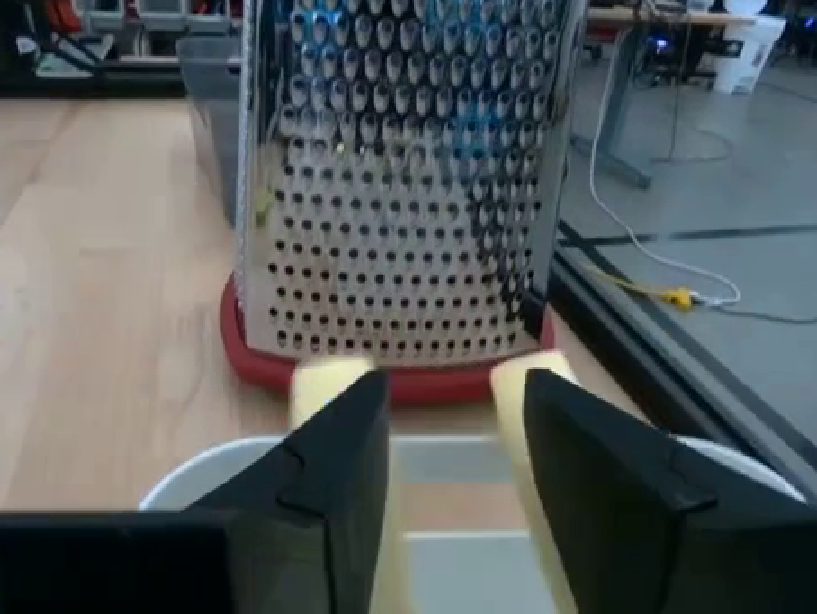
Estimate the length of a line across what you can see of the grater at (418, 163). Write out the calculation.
True span ≈ 11.7 cm
Opposite edges: (241, 159), (563, 168)
Apparent span = √((563 − 241)² + (168 − 159)²) = 322 px
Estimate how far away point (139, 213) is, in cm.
38.3
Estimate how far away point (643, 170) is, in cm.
294.9
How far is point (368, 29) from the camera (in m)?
0.183
